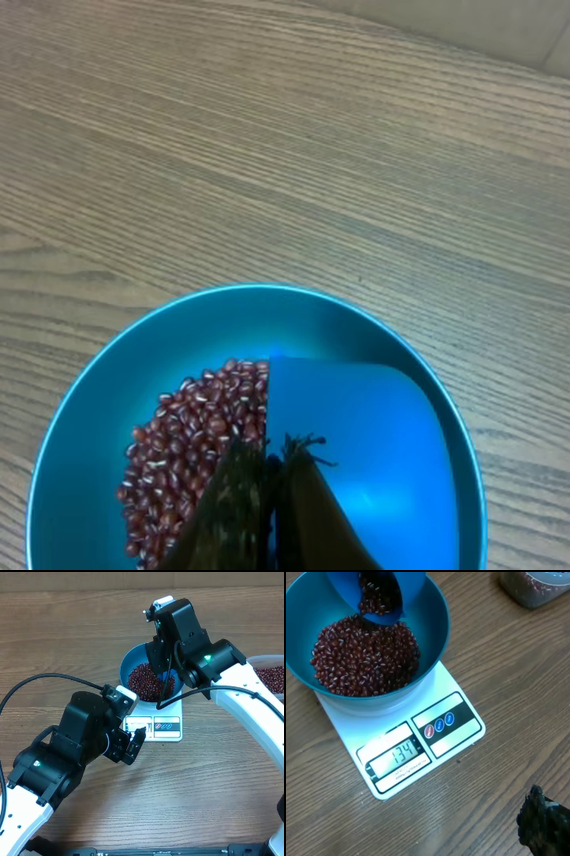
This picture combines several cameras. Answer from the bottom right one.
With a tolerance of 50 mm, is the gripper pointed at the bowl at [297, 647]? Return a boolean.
false
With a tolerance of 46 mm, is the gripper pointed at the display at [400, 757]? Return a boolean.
false
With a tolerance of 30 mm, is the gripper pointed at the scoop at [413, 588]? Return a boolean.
false
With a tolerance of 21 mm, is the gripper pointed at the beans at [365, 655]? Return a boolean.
false
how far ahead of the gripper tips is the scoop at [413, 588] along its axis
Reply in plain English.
About 194 mm.
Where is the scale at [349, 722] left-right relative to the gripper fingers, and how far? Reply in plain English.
Maybe 64 mm to the left.
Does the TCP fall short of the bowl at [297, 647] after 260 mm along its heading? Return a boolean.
false
